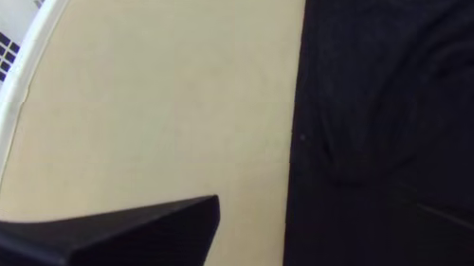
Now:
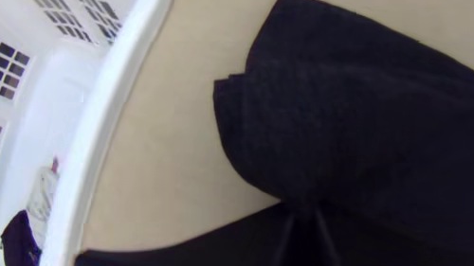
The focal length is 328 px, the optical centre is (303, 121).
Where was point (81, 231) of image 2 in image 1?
[43, 44]
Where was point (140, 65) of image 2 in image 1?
out of view
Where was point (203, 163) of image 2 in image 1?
out of view
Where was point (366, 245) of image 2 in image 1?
on the gripper
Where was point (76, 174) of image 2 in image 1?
[49, 3]
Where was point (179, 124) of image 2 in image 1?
out of view
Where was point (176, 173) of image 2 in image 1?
out of view
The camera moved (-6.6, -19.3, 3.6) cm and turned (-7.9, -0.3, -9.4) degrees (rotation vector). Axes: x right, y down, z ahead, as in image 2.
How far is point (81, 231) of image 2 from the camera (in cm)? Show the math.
Same point in image 1: (43, 44)
Lens distortion: too large to triangulate
Estimated depth ~ 15.6 cm
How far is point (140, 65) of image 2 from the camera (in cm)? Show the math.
Same point in image 1: out of view, so can't triangulate
Estimated depth ~ 17.8 cm
